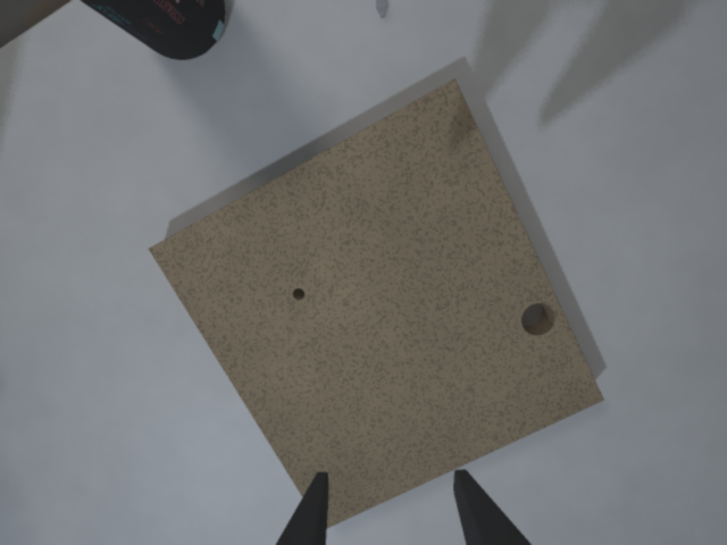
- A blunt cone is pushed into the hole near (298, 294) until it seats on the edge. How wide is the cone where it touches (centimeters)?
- about 0.7 cm
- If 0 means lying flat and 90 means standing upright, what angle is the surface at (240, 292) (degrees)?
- about 0 degrees
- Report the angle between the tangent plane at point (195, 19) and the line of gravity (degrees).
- about 0 degrees
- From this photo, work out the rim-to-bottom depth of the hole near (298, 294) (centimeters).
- about 0.8 cm
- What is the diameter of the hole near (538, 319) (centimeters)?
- about 2.0 cm
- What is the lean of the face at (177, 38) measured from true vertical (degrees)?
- about 0 degrees
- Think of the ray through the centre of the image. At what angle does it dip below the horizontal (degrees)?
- about 80 degrees
